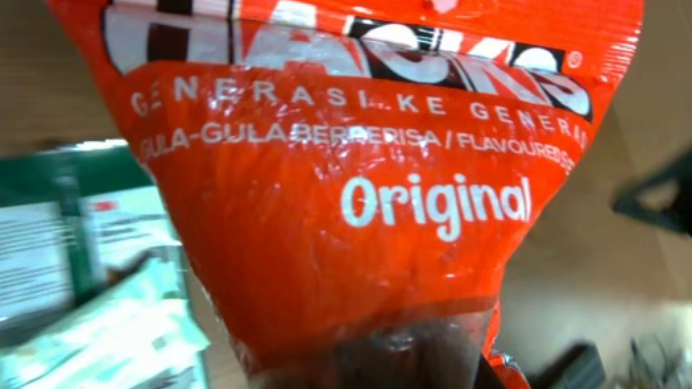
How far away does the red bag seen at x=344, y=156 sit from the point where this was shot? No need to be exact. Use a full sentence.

Relative to the camera, the red bag seen at x=344, y=156 sits at a depth of 73 mm.

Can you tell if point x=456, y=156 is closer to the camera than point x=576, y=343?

Yes

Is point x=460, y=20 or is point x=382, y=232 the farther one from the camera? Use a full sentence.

In this photo, of point x=460, y=20 and point x=382, y=232, the more distant one is point x=460, y=20.

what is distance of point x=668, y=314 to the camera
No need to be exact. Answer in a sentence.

The distance from the camera to point x=668, y=314 comes out to 808 mm.

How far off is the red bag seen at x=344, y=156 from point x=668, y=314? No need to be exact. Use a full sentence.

The vector from point x=668, y=314 to the red bag seen at x=344, y=156 has a length of 1007 mm.

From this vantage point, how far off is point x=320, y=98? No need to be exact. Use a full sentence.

In this image, the depth of point x=320, y=98 is roughly 78 mm.

